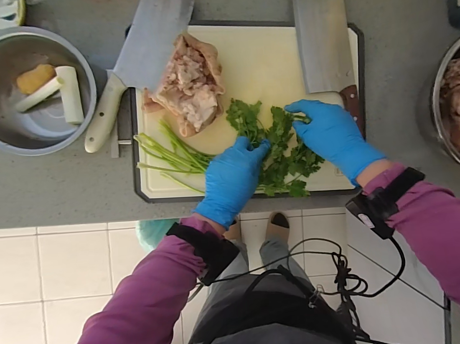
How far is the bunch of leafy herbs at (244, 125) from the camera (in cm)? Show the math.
Endpoints: (137, 144), (320, 157)
True size ≈ 31.6 cm
Apparent size = √((320 − 137)² + (157 − 144)²) = 183 px
Focal length ≈ 260 px
Depth = focal length × true size / apparent size = 260 × 31.6 / 183 = 44.9 cm
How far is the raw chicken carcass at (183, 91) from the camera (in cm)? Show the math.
Endpoints: (195, 38), (148, 112)
True size ≈ 13.9 cm
Apparent size = √((195 − 148)² + (112 − 38)²) = 88 px
Depth = focal length × true size / apparent size = 260 × 13.9 / 88 = 41.1 cm
